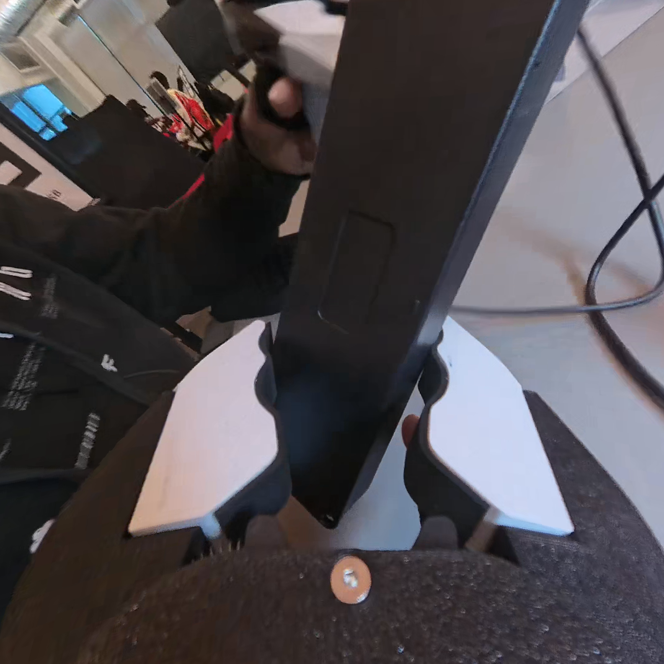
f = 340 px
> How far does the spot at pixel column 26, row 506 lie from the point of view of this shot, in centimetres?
Around 21.9 cm.
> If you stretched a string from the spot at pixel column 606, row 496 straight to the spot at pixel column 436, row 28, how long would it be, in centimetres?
Estimated: 9.7 cm.
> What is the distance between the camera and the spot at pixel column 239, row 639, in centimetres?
The camera is 4.3 cm from the spot at pixel column 239, row 639.
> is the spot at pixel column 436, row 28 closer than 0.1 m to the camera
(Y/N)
Y
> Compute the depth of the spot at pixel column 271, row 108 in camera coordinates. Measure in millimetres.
I'd estimate 197 mm.
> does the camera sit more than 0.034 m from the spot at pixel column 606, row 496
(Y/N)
Y
